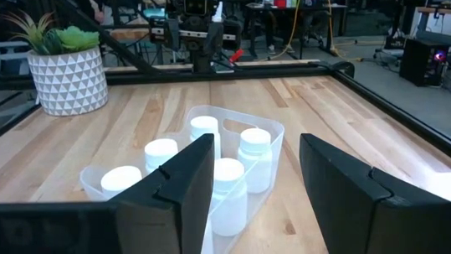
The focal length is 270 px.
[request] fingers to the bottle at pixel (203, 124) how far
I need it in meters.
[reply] 0.248
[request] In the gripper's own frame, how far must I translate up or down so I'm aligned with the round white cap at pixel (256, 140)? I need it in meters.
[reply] 0.094 down
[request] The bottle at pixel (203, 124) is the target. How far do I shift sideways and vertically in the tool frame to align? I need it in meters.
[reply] 0.054 left, then 0.093 down
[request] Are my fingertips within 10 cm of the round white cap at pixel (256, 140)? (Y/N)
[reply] N
